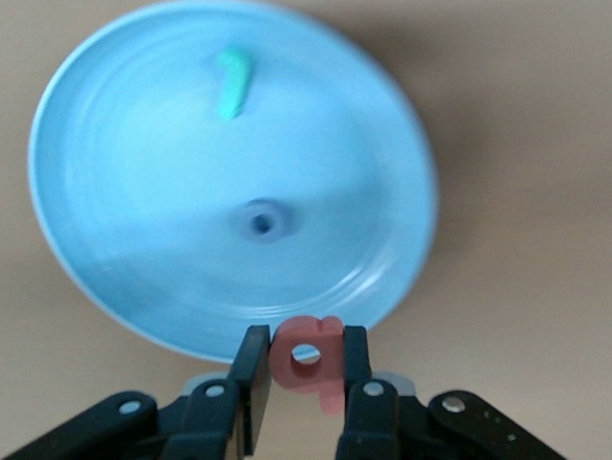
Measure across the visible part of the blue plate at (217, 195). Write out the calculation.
True span ~ 19.4 cm
Opposite edges: (38, 219), (420, 127)
Apparent span = sqrt((420 - 38)**2 + (219 - 127)**2) = 393 px
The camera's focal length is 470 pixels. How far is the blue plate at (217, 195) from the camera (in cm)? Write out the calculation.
Distance = focal length * true span / apparent span = 470 * 19.4 / 393 = 23.2 cm
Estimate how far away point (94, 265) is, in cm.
25.3
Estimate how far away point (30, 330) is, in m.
0.295
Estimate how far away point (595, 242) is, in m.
0.257
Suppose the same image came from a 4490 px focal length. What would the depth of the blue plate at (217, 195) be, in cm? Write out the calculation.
Distance = focal length * true span / apparent span = 4490 * 19.4 / 393 = 221.6 cm
